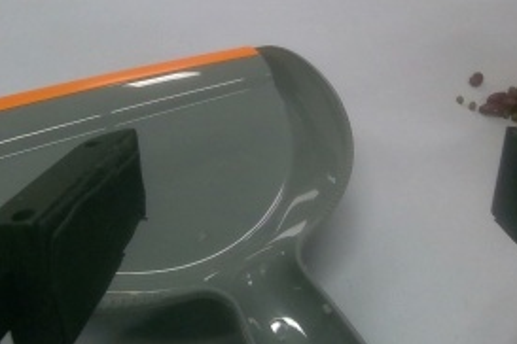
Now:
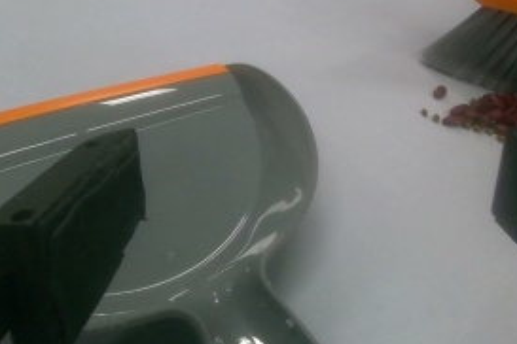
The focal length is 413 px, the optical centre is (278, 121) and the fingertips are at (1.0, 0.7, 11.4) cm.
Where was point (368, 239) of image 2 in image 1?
[403, 227]
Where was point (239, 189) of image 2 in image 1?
[269, 174]
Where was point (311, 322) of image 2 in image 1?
[347, 308]
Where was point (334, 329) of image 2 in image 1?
[370, 316]
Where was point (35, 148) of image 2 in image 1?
[63, 127]
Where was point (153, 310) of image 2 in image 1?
[186, 290]
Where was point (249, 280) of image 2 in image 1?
[283, 263]
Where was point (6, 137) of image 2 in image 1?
[34, 116]
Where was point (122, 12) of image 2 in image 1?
out of view
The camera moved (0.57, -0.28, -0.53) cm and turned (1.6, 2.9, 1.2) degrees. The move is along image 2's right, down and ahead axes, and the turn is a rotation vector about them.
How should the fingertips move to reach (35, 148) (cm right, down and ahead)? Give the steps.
In image 1: (63, 127)
Lens distortion: small
With the camera's turn undone = (63, 127) rotated by (-1.6, -2.9, -1.2) degrees = (36, 144)
Shift in y = 144 - 148 = -4 px, too small to triangulate
Depth by eye ≈ 19.7 cm
Right of the camera = (x - centre x) * depth / focal length = (35 - 278) * 19.7 / 413 = -11.6 cm
Down from the camera = (y - centre y) * depth / focal length = (148 - 121) * 19.7 / 413 = 1.3 cm
From the fingertips = (right, down, depth) - fingertips = (-11.6, 1.3, 19.7) - (1.0, 0.7, 11.4) = (-12.6, 0.6, 8.3) cm
Between the fingers? no
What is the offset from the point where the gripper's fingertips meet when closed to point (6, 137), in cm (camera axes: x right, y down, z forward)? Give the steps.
In image 1: (34, 116)
Lens distortion: small
With the camera's turn undone = (34, 116) rotated by (-1.6, -2.9, -1.2) degrees = (5, 133)
Shift in y = 133 - 137 = -4 px, too small to triangulate
Depth by eye ≈ 19.7 cm
Right of the camera = (x - centre x) * depth / focal length = (6 - 278) * 19.7 / 413 = -13.0 cm
Down from the camera = (y - centre y) * depth / focal length = (137 - 121) * 19.7 / 413 = 0.8 cm
From the fingertips = (right, down, depth) - fingertips = (-13.0, 0.8, 19.7) - (1.0, 0.7, 11.4) = (-14.0, 0.1, 8.3) cm
Between the fingers? no
